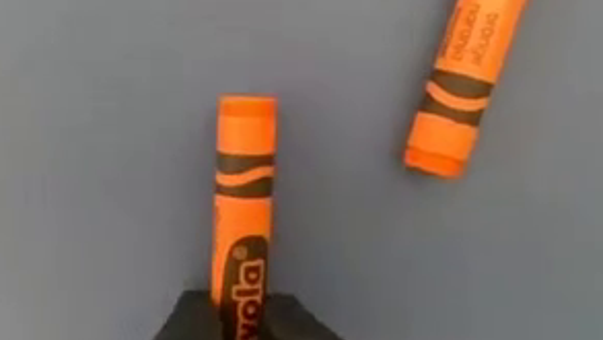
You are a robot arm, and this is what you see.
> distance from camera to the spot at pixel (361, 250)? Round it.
Approximately 10 centimeters.
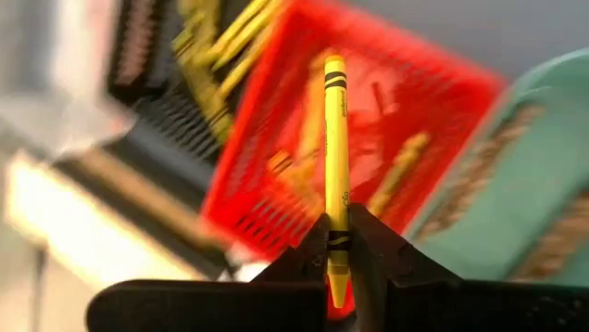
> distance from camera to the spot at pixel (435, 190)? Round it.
Approximately 14 centimeters.
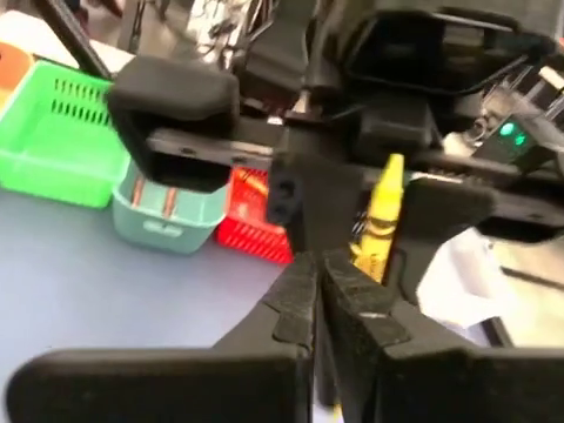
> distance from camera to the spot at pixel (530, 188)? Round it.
Approximately 16 centimeters.
